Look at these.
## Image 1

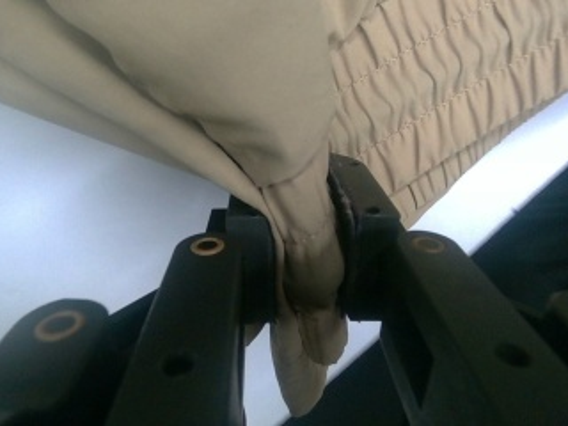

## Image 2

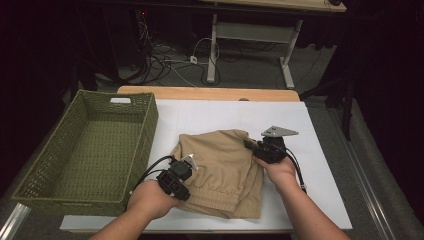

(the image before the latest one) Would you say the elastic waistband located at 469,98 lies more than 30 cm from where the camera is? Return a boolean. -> false
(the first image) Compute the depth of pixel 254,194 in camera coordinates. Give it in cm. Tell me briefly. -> It's about 8.7 cm away.
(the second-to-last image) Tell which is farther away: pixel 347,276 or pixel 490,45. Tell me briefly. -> Probably pixel 490,45.
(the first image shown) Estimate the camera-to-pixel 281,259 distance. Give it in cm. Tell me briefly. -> Approximately 9.2 cm.
